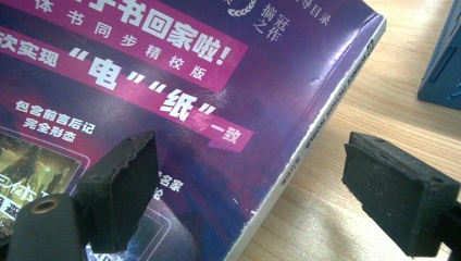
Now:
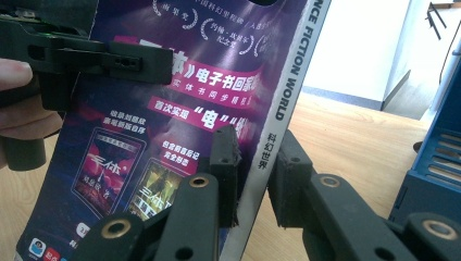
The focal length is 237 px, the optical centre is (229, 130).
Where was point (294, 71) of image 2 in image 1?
moved
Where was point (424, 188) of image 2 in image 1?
out of view
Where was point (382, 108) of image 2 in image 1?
out of view
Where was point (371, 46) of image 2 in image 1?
out of view
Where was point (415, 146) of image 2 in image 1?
out of view
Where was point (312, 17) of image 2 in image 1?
moved
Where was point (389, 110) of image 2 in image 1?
out of view
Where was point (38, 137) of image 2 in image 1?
out of view
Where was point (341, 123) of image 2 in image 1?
out of view
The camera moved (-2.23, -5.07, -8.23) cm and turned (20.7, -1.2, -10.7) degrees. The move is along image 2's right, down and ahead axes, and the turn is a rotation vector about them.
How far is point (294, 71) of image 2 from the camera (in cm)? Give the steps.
In image 1: it moved, so can't triangulate
Depth ≈ 7.4 cm
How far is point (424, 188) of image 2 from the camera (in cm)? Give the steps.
In image 1: out of view, so can't triangulate
Depth ≈ 17.6 cm
